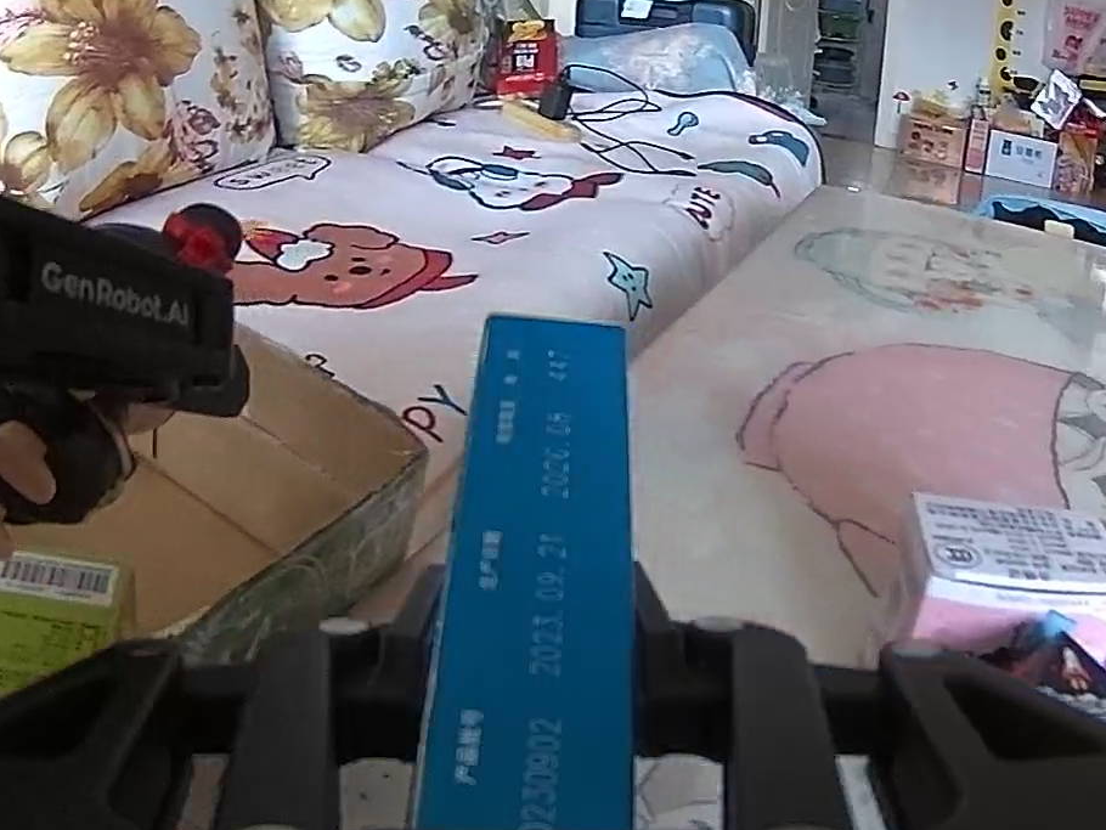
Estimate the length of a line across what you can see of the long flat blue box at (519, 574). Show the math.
True size: about 2.2 cm
Endpoints: (446, 573), (633, 578)
Size in pixels = sqrt((633 - 446)^2 + (578 - 573)^2) = 187 px
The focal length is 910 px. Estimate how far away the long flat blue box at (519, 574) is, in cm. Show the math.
Depth = focal length * true size / size in pixels = 910 * 2.2 / 187 = 10.7 cm
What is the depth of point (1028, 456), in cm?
40.3
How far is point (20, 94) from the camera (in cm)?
75.4
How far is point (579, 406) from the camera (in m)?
0.128
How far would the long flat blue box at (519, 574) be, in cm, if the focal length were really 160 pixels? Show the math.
Depth = focal length * true size / size in pixels = 160 * 2.2 / 187 = 1.9 cm
